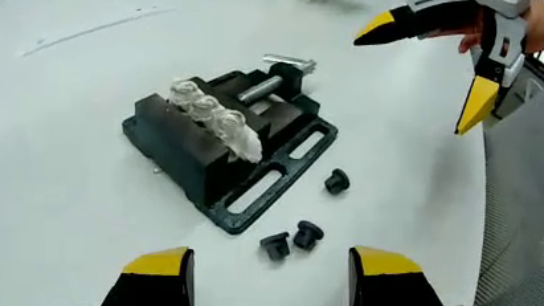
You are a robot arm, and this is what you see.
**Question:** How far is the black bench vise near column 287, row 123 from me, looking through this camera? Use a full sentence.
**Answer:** From the viewpoint of this photo, the black bench vise near column 287, row 123 is 23.1 cm away.

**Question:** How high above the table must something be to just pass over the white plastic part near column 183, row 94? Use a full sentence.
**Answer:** The top of the white plastic part near column 183, row 94 is 5.5 cm above the table.

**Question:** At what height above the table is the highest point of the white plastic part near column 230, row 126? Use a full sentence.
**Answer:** The top of the white plastic part near column 230, row 126 is 5.1 cm above the table.

